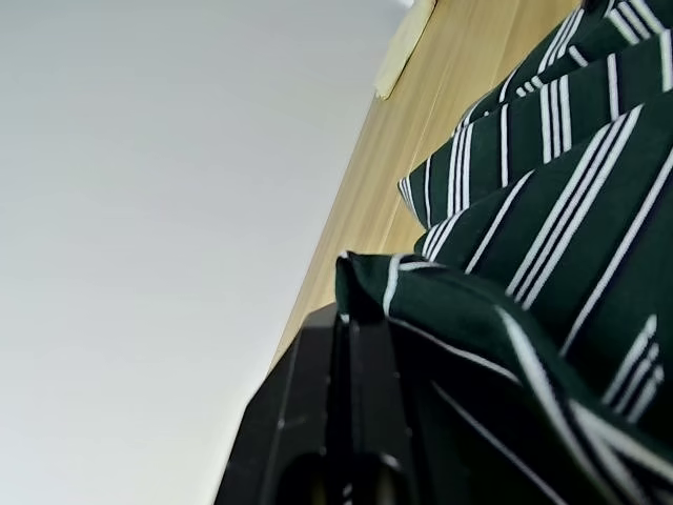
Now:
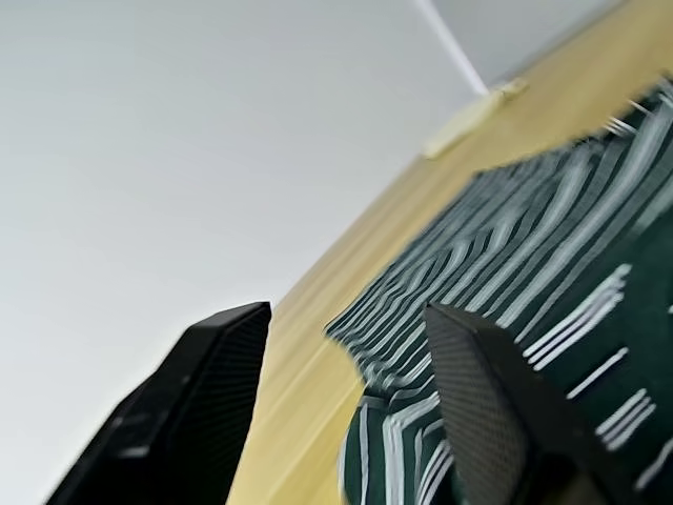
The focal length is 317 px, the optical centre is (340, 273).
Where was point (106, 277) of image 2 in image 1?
[123, 358]
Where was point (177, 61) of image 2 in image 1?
[90, 116]
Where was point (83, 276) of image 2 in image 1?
[101, 367]
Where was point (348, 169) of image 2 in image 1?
[311, 149]
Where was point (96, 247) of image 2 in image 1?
[99, 335]
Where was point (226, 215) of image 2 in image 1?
[209, 249]
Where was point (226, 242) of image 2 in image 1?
[222, 276]
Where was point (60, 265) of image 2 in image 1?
[74, 366]
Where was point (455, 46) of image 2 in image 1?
out of view
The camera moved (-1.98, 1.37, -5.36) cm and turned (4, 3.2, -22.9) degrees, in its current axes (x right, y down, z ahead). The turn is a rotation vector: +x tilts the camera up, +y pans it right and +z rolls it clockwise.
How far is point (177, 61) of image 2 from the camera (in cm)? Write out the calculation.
In image 1: (90, 116)
Lens distortion: small
Without the rotation = (90, 116) rotated by (-4, -3.2, 22.9) degrees = (150, 50)
Shift in x = 150 - 177 = -27 px
Pixels from centre = 150 - 340 = -190 px
Depth = (focal length · move right - pixels from centre · move ahead) / shift = (317 · (-1.98) - (-190) · (-5.36)) / (-27) = (-627.66 - 1018.4) / (-27) = -1646.06 / (-27) = 61.0 cm
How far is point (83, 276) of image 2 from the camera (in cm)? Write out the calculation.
In image 1: (101, 367)
Lens distortion: small
Without the rotation = (101, 367) rotated by (-4, -3.2, 22.9) degrees = (45, 285)
Shift in x = 45 - 83 = -38 px
Pixels from centre = 45 - 340 = -295 px
Depth = (focal length · move right - pixels from centre · move ahead) / shift = (317 · (-1.98) - (-295) · (-5.36)) / (-38) = (-627.66 - 1581.2) / (-38) = -2208.86 / (-38) = 58.1 cm
